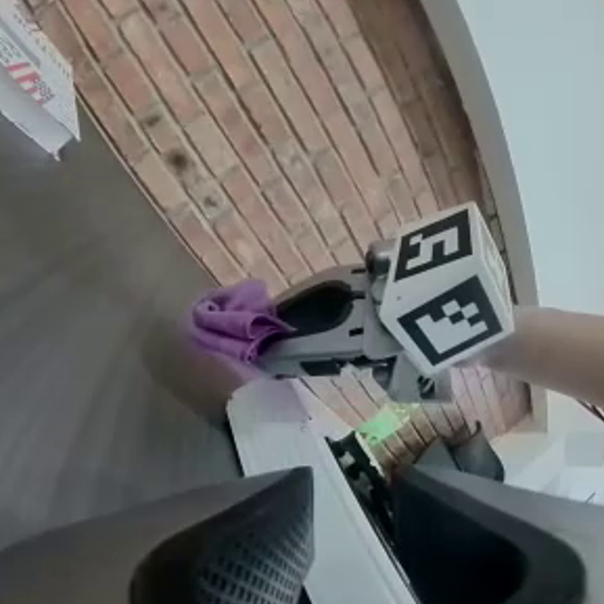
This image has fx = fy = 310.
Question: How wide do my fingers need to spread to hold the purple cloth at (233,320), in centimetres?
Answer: 6.4

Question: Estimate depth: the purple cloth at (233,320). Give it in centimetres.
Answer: 21.3

